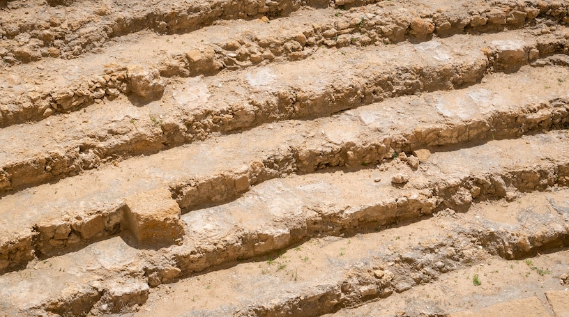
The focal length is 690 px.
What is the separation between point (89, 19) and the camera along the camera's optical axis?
8463 mm

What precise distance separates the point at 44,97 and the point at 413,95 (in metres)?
4.57

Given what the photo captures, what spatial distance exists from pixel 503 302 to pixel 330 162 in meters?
2.56

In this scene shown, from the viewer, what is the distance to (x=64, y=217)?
725 centimetres

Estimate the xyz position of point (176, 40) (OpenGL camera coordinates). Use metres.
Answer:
(-1.36, 1.50, -8.80)

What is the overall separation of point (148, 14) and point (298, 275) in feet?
12.4

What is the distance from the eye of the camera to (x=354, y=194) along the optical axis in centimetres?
817

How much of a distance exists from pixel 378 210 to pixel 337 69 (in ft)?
6.55

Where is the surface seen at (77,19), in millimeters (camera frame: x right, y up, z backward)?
(-2507, 1676, -8410)

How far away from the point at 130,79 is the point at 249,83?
1.45 m

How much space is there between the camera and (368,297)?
7714 millimetres

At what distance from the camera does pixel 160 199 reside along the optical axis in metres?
7.48

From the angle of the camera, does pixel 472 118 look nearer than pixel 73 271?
No

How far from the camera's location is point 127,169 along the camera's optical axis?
25.8ft

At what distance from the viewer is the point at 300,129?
28.1 ft

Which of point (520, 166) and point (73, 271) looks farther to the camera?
point (520, 166)

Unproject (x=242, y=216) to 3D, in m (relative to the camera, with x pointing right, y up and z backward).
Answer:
(-0.48, -0.65, -7.79)

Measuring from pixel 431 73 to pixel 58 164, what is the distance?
482cm

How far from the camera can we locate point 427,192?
8268mm

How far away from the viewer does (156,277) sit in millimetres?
7322
